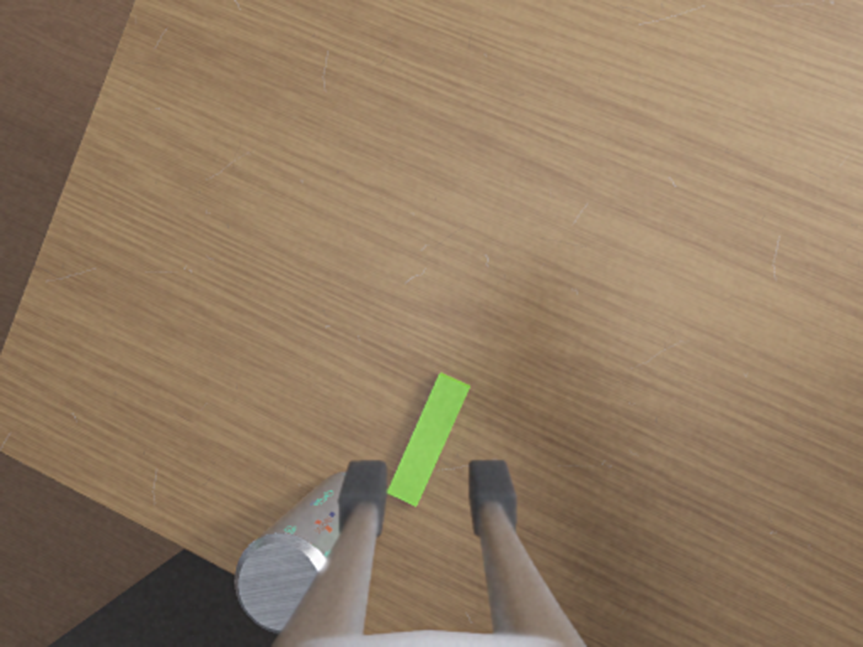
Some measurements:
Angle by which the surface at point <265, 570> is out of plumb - 90°
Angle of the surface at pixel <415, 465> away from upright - 90°
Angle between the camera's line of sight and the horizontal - 81°
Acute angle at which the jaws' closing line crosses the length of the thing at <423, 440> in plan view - 66°
